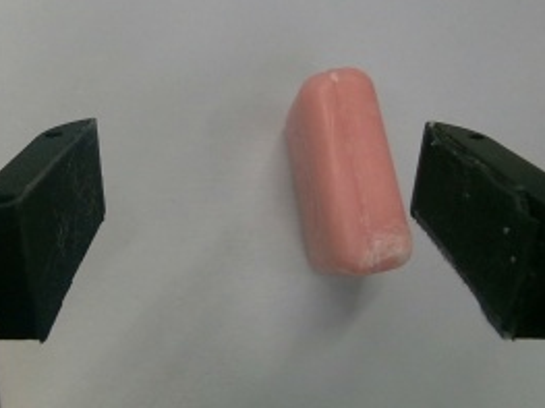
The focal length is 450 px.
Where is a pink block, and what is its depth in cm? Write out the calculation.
Location: (349, 185)
Endpoints: (317, 73), (365, 274)
Apparent span = √((365 − 317)² + (274 − 73)²) = 207 px
Actual span ≈ 7.7 cm
Depth = focal length × actual span / apparent span = 450 × 7.7 / 207 = 16.7 cm
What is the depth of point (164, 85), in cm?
22.6
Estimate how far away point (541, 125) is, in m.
0.23
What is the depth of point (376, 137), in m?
0.17
